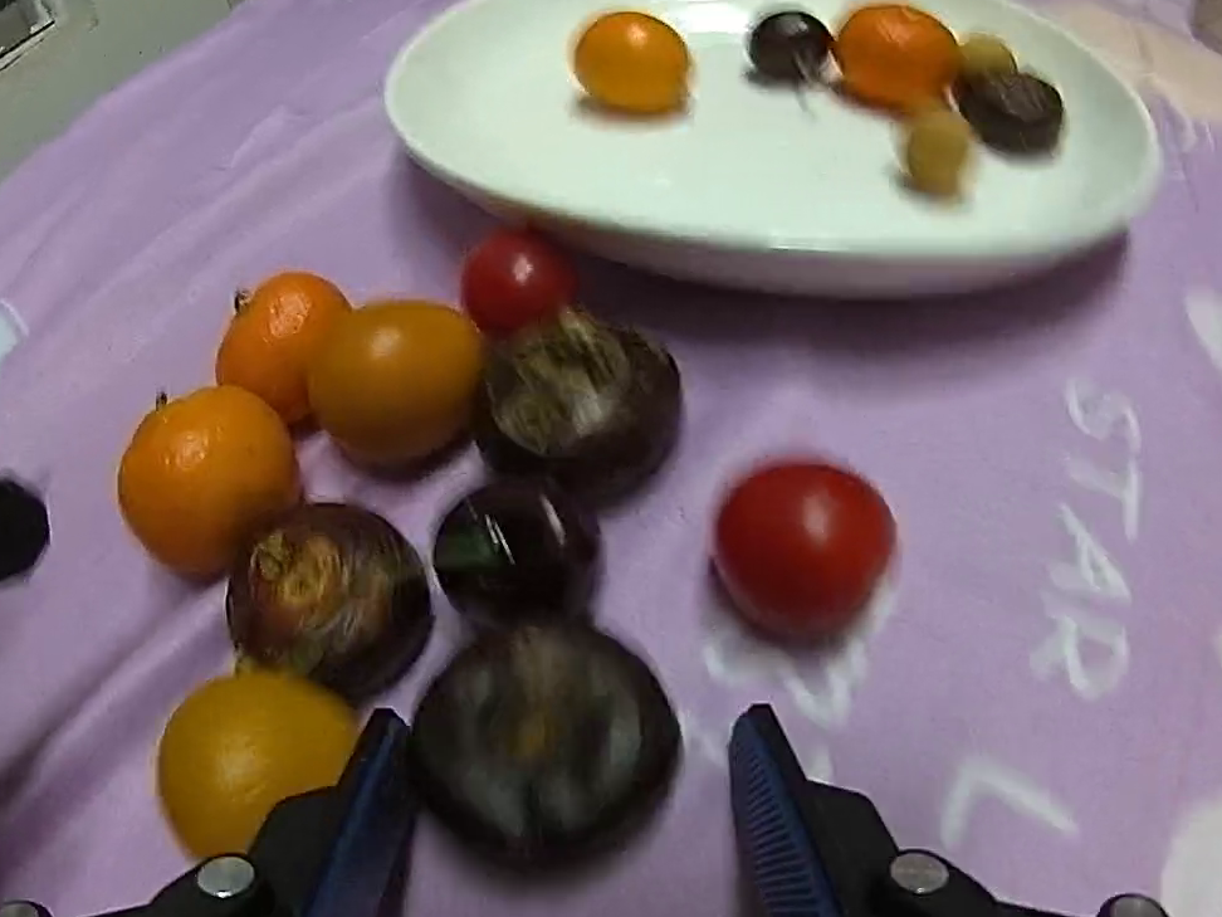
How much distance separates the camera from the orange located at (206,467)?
Approximately 13.9 cm.

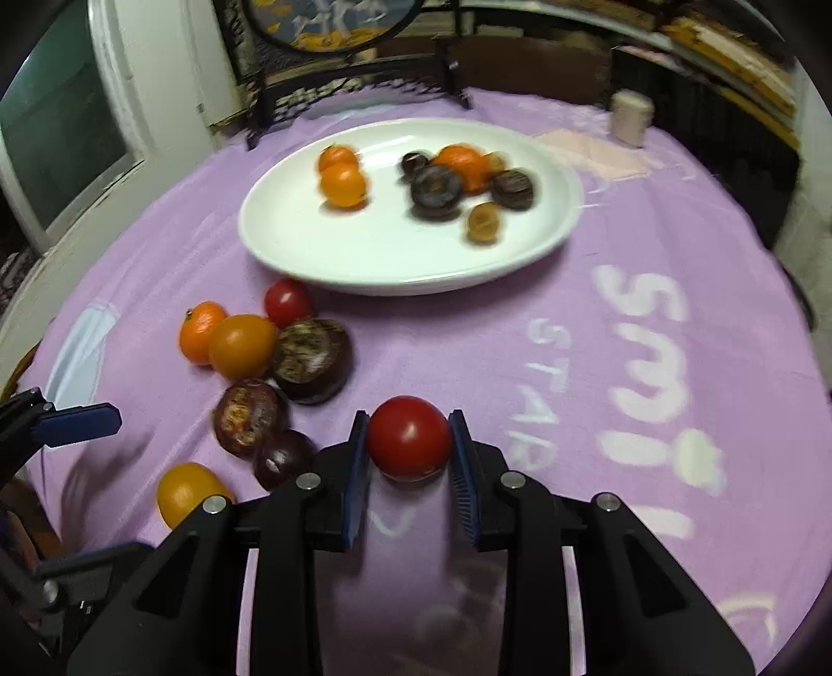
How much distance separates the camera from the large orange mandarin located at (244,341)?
Approximately 14.0 cm.

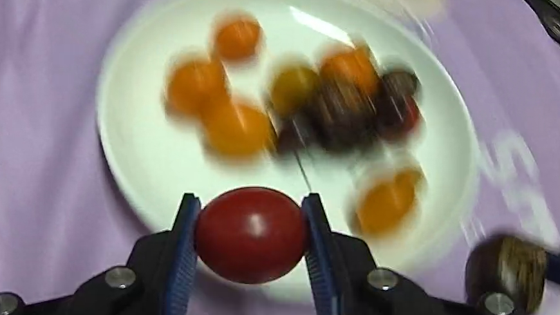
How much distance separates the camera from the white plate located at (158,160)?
Approximately 22.9 cm.

